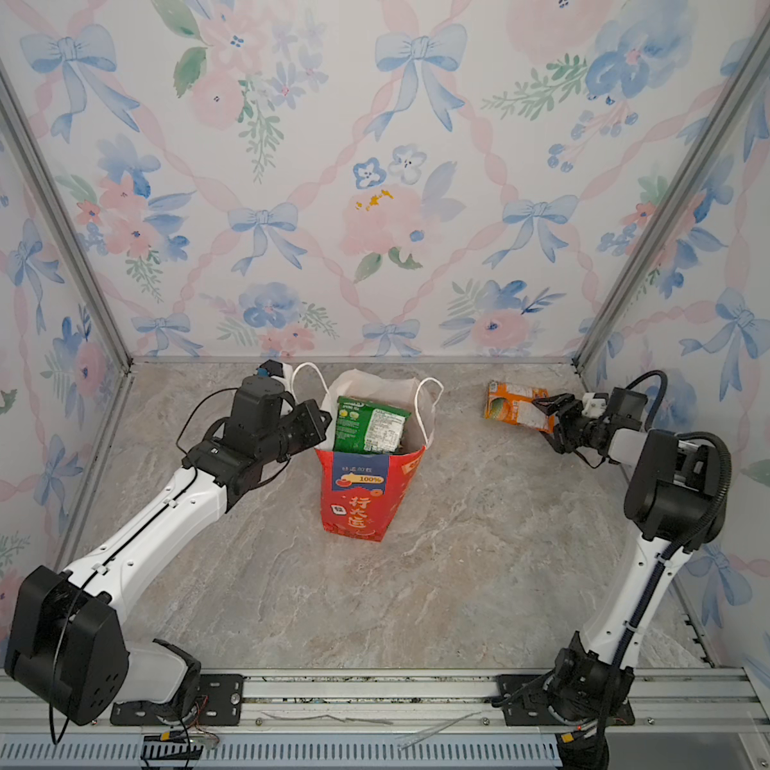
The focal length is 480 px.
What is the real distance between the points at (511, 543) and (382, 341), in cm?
57.3
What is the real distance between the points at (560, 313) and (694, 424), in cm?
38.9
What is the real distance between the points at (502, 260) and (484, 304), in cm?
11.8
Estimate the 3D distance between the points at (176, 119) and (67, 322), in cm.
46.9
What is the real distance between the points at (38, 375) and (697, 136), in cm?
128.2
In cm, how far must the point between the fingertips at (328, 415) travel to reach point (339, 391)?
7.0
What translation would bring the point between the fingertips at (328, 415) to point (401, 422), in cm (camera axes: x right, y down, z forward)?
12.1, 1.2, -1.0
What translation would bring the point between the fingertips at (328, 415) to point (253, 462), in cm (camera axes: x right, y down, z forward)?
-9.6, 5.7, -20.8
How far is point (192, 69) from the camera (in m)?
0.78
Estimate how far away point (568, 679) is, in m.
0.68
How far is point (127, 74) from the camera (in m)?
0.79
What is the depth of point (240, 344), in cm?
123.7
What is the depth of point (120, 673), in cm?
45.8
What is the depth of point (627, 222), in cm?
98.3
